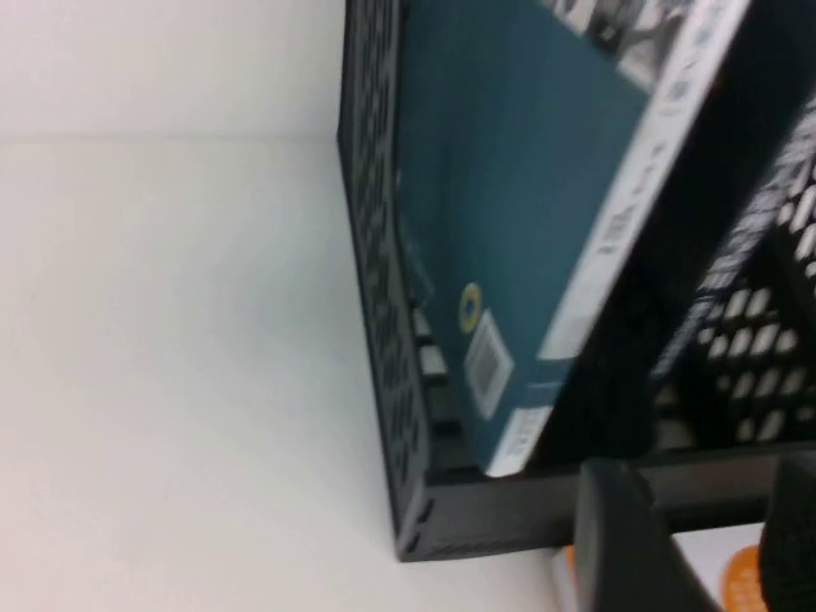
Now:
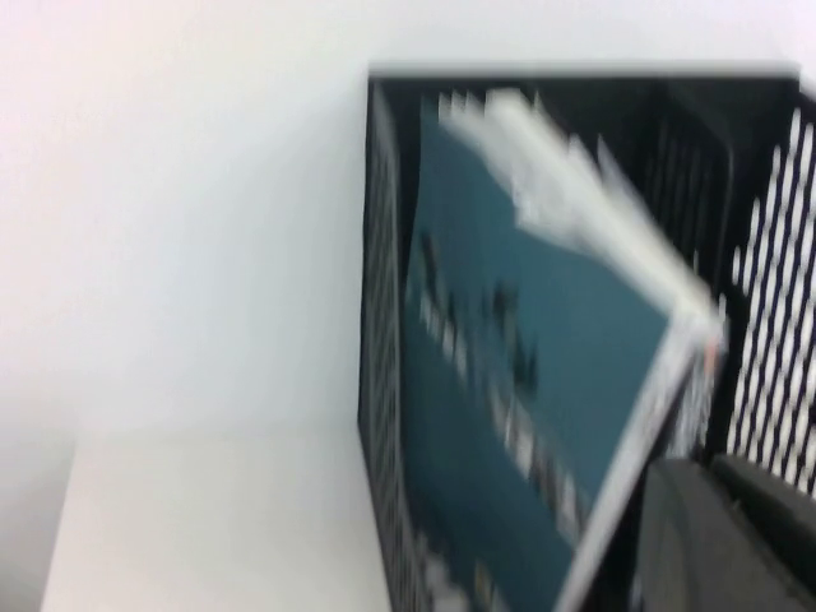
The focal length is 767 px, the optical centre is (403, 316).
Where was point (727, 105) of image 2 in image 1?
out of view
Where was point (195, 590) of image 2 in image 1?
[157, 322]
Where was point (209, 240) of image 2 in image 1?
out of view
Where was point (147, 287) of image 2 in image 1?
out of view
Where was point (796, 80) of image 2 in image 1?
out of view
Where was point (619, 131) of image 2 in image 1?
out of view
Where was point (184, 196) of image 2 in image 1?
out of view
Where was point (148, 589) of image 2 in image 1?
[103, 318]
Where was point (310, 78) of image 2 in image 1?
out of view
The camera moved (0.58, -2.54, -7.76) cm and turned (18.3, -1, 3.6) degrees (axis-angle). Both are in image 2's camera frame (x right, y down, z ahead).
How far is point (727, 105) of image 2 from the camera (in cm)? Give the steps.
Match in image 1: out of view, so can't triangulate
Depth: about 46.0 cm
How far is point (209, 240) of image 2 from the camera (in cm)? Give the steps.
Match in image 1: out of view, so can't triangulate
Depth: about 47.0 cm
